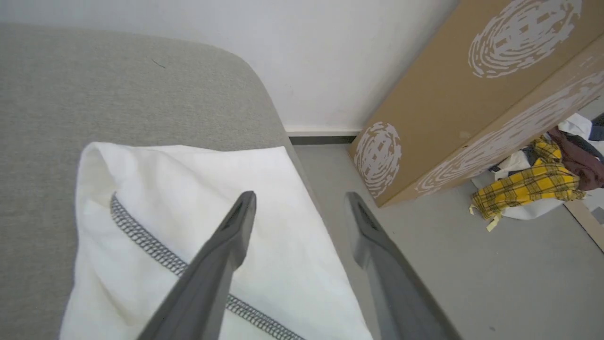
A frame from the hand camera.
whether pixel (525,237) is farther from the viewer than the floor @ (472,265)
Yes.
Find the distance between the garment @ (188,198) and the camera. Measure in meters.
0.159 meters.
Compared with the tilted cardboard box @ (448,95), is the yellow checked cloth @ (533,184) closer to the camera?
No.
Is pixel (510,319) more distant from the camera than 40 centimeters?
Yes.
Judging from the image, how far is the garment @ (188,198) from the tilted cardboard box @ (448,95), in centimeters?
62.7 centimeters.
